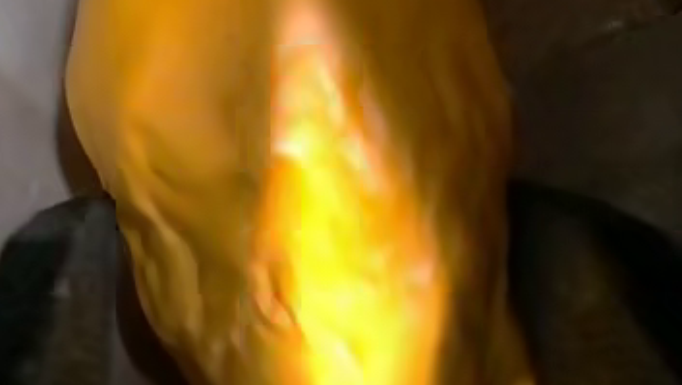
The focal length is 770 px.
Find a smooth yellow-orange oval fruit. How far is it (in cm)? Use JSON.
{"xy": [288, 103], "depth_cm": 7.2}
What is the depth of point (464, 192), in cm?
7.8
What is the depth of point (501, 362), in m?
0.08
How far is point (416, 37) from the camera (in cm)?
7.6
